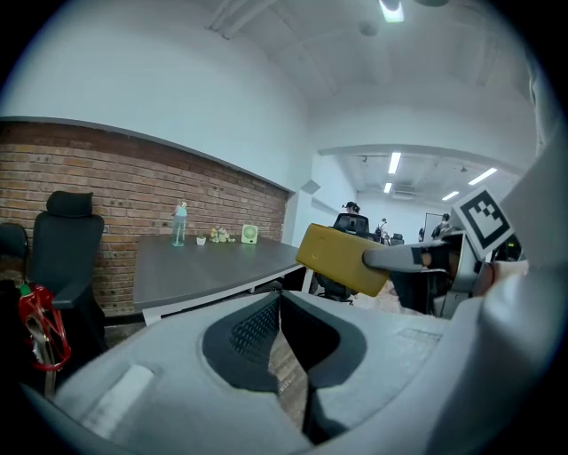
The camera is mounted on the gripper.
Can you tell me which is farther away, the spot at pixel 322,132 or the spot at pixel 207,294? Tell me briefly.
Farther: the spot at pixel 322,132
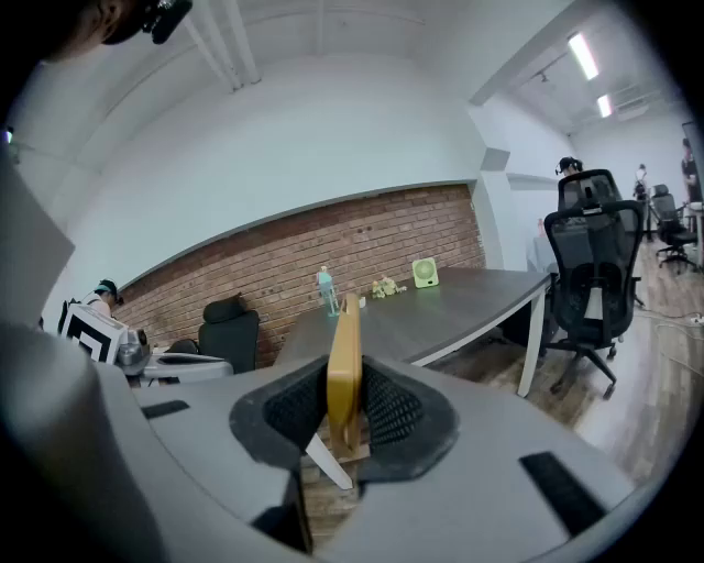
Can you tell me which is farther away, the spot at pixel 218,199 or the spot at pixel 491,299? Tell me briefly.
Farther: the spot at pixel 218,199
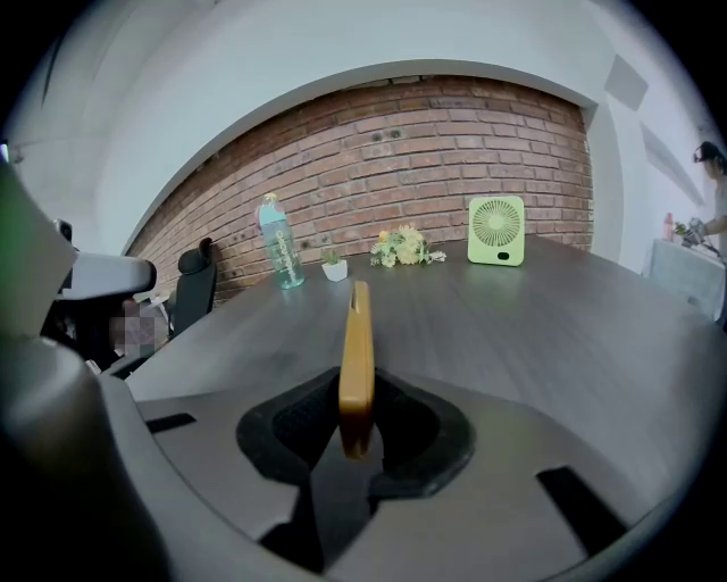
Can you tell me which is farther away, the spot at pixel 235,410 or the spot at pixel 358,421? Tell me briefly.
Farther: the spot at pixel 235,410
